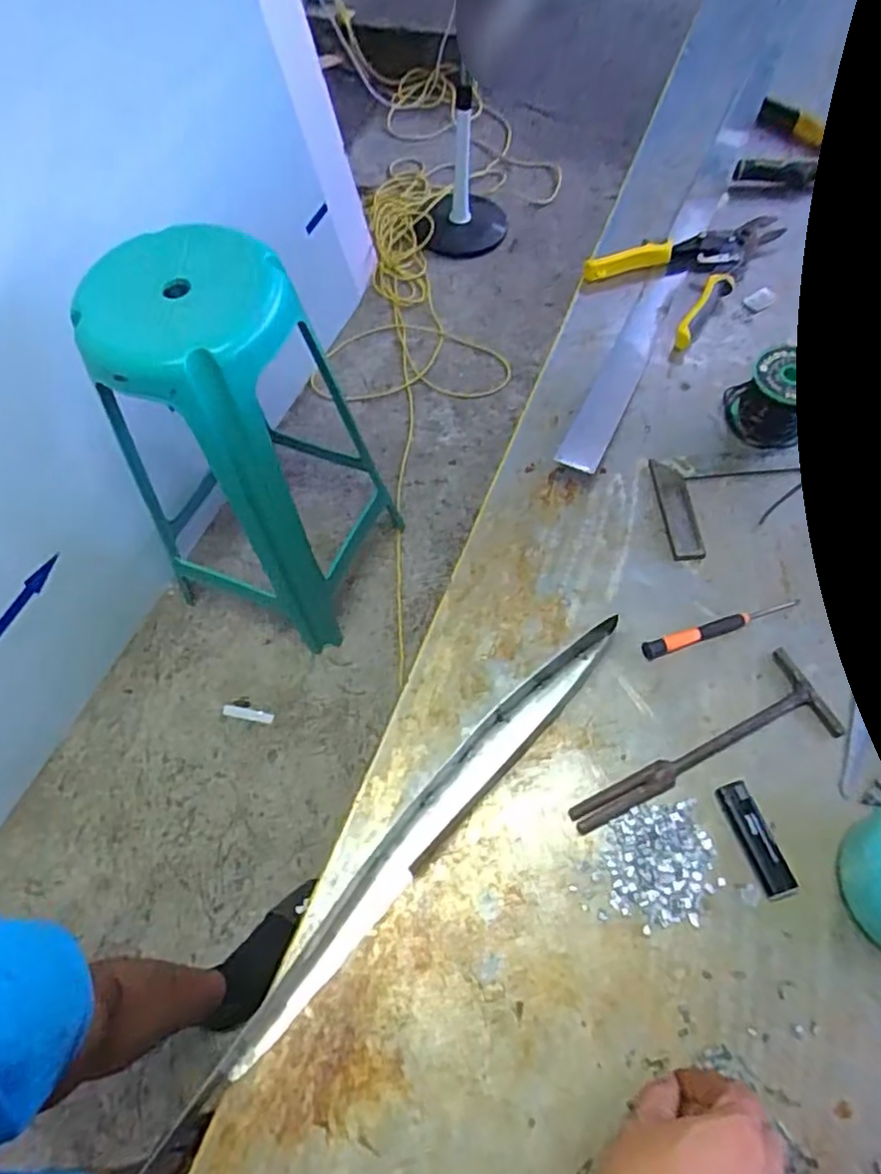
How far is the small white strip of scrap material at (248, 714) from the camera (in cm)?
134.9
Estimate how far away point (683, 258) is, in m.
0.783
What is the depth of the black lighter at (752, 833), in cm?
50.5
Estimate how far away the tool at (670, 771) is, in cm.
53.3
